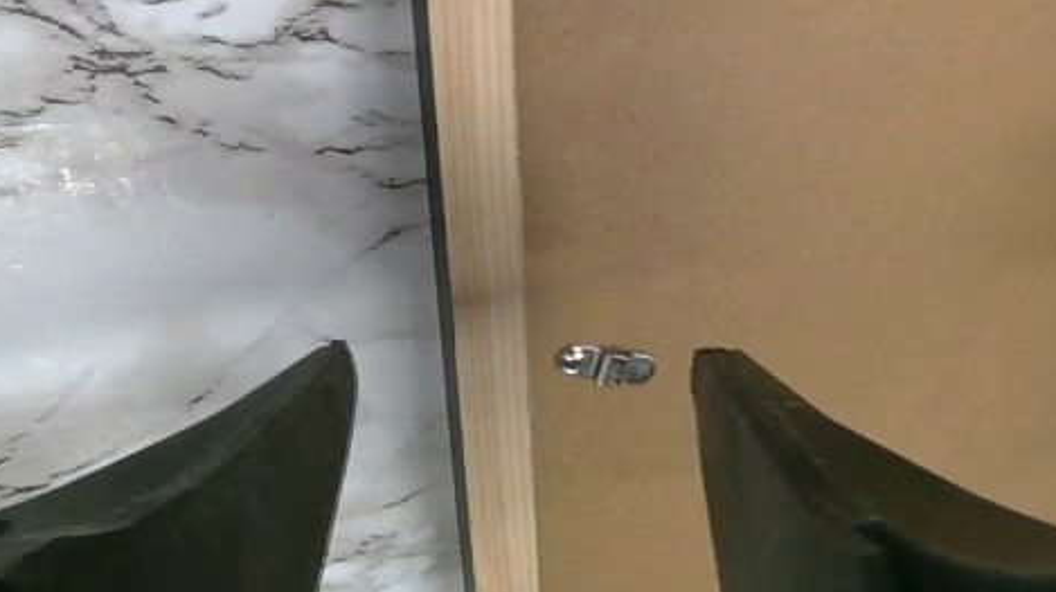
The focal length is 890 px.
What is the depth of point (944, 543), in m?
0.067
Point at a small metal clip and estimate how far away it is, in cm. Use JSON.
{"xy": [579, 361], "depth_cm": 20.1}
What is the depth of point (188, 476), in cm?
8.3
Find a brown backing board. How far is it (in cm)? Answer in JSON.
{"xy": [901, 1], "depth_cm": 18.9}
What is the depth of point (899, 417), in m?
0.234
